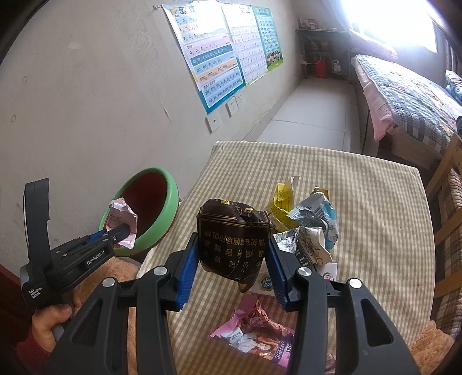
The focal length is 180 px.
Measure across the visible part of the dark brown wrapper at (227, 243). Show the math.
Real size: about 4.9 cm
Endpoints: (217, 275), (241, 202)
Size in the image = sqrt((241 - 217)^2 + (275 - 202)^2) = 77 px
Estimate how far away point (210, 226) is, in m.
0.106
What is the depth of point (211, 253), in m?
0.106
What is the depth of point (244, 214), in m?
0.105
